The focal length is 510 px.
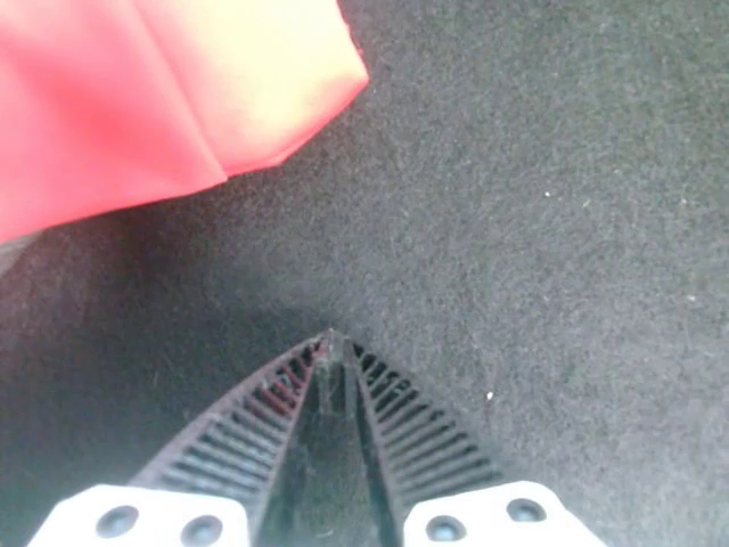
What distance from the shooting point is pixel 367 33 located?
141mm

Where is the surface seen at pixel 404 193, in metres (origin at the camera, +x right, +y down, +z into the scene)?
(0.007, -0.021, 0.136)

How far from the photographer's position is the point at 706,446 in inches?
4.95

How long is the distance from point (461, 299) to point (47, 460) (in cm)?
11.7

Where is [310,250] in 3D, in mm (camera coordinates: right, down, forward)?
(-18, -6, 137)

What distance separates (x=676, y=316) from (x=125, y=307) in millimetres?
142

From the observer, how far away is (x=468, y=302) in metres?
0.133

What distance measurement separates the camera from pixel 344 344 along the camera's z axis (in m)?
0.125

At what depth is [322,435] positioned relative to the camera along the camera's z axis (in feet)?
0.431

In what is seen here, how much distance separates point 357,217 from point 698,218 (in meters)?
0.087

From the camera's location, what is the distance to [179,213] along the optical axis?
140mm

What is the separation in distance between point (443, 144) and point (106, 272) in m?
0.097

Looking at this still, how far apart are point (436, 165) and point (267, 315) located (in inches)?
2.36

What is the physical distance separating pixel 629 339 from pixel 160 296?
12.2cm

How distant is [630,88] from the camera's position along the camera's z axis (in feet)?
0.442

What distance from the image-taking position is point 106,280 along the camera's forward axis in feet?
0.458

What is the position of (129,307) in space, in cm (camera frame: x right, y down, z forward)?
(-6.6, 0.9, 13.8)

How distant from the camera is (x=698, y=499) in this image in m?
0.125
